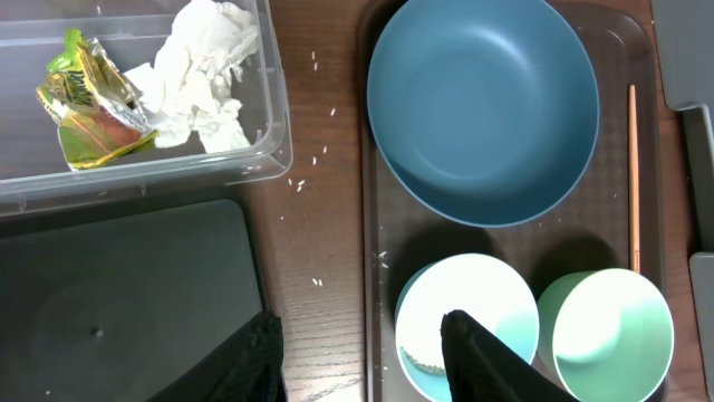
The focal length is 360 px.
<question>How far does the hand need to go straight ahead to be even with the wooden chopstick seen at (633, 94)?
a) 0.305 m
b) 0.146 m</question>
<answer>a</answer>
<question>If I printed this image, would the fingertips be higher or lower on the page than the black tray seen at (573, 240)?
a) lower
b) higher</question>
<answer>a</answer>
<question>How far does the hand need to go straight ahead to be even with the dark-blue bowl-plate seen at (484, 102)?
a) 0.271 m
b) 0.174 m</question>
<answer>a</answer>
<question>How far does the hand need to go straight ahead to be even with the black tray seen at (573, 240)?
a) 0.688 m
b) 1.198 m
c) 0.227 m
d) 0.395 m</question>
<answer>c</answer>
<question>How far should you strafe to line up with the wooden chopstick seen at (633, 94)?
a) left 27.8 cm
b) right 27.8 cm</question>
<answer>b</answer>
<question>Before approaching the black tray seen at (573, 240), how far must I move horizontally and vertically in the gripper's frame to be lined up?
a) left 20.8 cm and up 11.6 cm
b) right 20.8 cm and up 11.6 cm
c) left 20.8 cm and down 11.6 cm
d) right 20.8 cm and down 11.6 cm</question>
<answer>d</answer>
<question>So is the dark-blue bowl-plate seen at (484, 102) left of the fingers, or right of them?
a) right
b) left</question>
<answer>a</answer>
